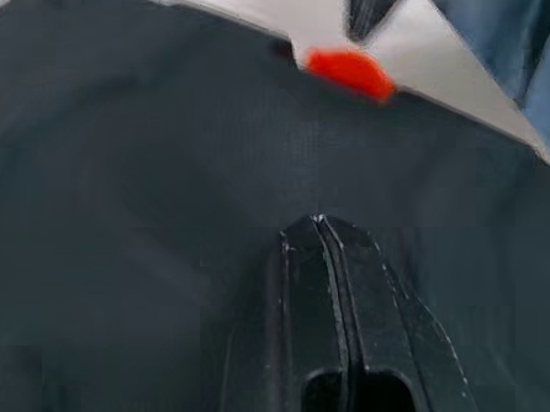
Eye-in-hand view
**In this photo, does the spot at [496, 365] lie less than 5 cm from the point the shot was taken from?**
no

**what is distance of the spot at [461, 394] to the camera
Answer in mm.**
58

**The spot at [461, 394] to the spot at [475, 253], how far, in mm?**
54

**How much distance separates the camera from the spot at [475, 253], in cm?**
10.7

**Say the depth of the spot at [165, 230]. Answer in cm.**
10.4

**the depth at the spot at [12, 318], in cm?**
9.1

